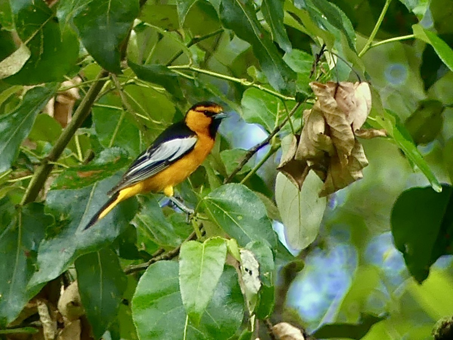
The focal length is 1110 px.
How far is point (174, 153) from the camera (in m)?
1.25
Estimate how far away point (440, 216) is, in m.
1.24
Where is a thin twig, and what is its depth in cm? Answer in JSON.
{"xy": [63, 139], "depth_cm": 103.7}
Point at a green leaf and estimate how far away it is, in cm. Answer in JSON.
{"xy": [74, 226], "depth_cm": 95.0}
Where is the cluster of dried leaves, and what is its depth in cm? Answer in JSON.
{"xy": [332, 136], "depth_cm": 90.1}
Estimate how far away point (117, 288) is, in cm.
101.8
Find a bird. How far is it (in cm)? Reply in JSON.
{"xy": [169, 157], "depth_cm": 123.8}
